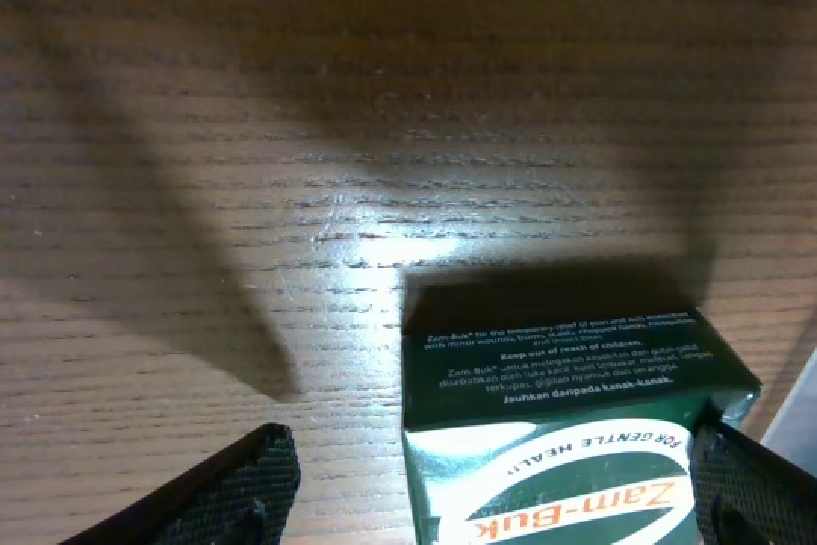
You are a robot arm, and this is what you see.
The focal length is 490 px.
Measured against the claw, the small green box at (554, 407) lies right.
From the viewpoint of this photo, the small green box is 0.081 meters away.
